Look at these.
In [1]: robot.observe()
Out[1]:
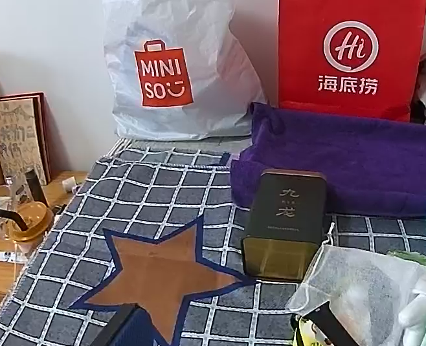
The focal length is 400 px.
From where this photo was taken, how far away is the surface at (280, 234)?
~38.0 cm

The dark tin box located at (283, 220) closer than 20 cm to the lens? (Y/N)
N

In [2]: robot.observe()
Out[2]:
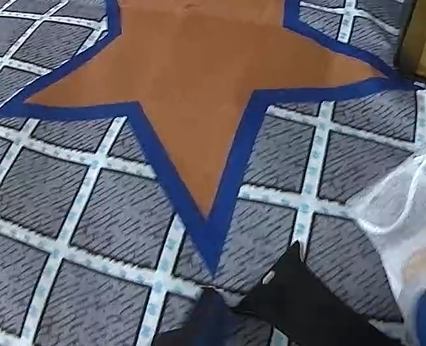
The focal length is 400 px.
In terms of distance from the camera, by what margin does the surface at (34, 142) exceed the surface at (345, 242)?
~3.8 cm

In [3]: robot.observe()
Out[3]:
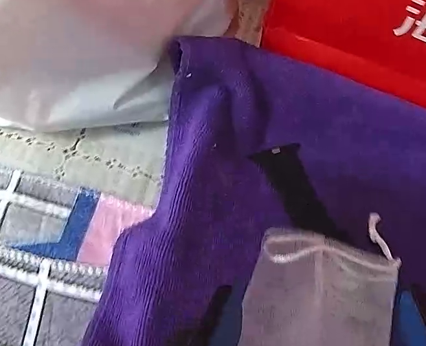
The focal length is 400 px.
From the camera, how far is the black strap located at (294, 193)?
~21.1 cm

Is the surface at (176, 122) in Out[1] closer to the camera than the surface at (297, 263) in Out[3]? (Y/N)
N

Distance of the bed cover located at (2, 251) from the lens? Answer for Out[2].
~14.2 cm

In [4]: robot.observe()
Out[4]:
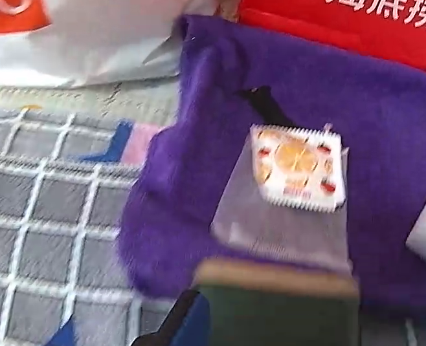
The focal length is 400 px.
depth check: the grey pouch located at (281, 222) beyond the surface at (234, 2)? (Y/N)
N

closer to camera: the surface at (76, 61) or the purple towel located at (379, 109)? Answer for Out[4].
the surface at (76, 61)

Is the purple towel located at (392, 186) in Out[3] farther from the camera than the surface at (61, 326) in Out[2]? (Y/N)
Y

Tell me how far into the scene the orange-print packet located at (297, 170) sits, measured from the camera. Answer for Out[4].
~25.5 cm

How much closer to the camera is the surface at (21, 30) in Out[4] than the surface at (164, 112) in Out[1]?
38.2 cm

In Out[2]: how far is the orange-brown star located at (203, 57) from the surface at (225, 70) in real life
~1.5 cm

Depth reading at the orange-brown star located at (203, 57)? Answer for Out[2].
~18.5 cm

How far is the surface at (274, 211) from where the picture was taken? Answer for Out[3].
~20.3 cm

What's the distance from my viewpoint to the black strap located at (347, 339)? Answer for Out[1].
~29.8 cm

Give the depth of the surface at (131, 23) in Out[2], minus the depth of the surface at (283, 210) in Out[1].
-20.2 cm

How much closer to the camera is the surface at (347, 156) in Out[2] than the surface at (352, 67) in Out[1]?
43.8 cm

